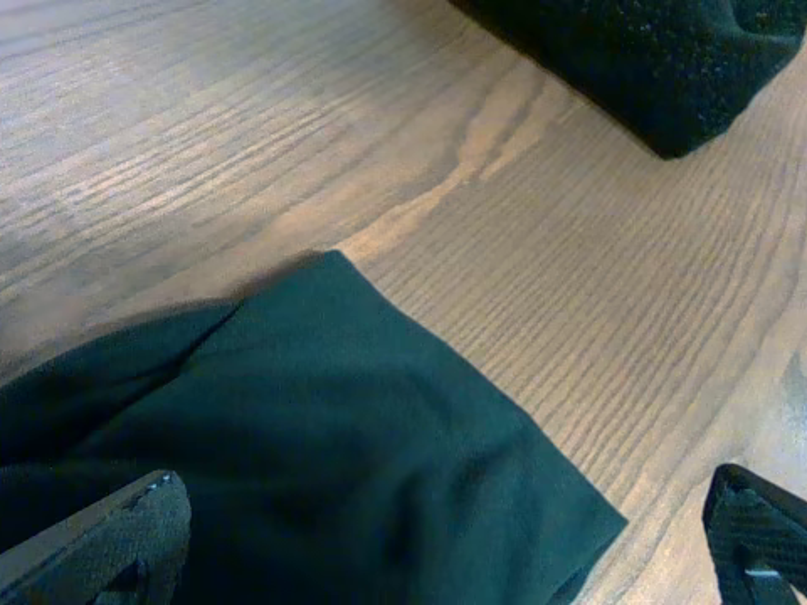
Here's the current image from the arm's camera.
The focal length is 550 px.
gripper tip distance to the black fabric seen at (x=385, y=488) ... 4.3 inches.
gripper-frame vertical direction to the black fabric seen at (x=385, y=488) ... Down.
